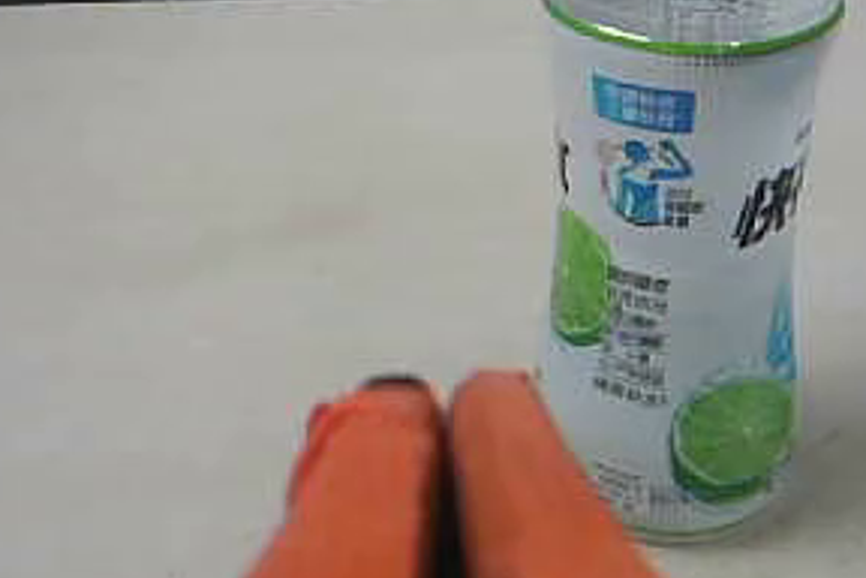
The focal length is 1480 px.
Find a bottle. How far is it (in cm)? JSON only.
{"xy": [687, 88], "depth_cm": 32.7}
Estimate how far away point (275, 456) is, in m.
0.42
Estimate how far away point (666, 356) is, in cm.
36.5
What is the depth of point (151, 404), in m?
0.45
